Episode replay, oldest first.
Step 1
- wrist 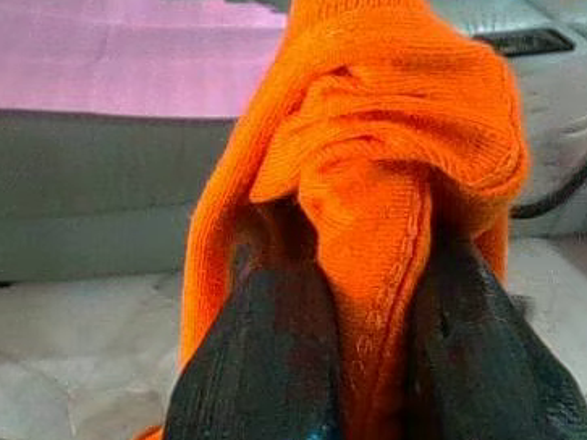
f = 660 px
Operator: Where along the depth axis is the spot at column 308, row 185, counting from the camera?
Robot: Approximately 0.074 metres.
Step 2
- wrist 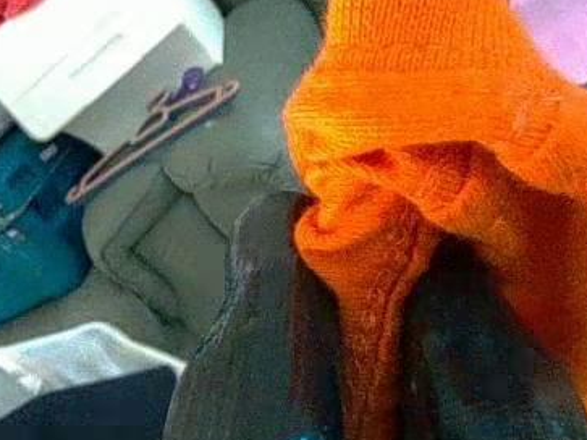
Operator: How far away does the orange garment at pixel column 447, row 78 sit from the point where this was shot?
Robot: Close to 0.063 metres.
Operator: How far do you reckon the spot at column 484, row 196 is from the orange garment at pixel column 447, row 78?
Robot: Roughly 0.013 metres in a straight line.
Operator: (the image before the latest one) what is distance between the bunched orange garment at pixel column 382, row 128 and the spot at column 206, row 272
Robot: 0.039 metres or so.
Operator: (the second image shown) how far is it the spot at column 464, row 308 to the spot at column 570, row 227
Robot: Best guess: 0.014 metres.
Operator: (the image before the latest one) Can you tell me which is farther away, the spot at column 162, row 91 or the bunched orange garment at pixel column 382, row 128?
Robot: The spot at column 162, row 91, by depth.
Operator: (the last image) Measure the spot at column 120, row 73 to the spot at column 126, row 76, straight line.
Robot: About 0.053 metres, straight-line.
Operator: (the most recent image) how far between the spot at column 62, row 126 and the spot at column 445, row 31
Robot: 1.206 metres or so.
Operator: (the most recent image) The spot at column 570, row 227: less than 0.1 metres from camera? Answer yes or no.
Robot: yes
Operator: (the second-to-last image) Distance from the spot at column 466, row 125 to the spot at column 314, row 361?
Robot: About 0.031 metres.
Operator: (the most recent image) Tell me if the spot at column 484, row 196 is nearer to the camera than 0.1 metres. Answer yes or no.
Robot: yes
